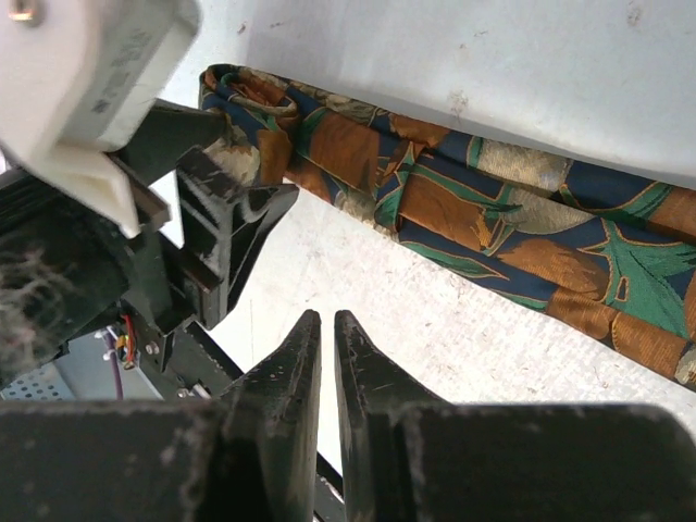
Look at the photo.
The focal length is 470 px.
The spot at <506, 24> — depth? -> 192 millimeters.
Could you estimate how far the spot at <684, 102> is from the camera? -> 164 millimeters.
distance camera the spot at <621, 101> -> 176 millimeters.
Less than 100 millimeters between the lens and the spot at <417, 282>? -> No.
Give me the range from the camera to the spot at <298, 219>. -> 298 millimeters.
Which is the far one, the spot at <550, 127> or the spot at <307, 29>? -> The spot at <307, 29>.
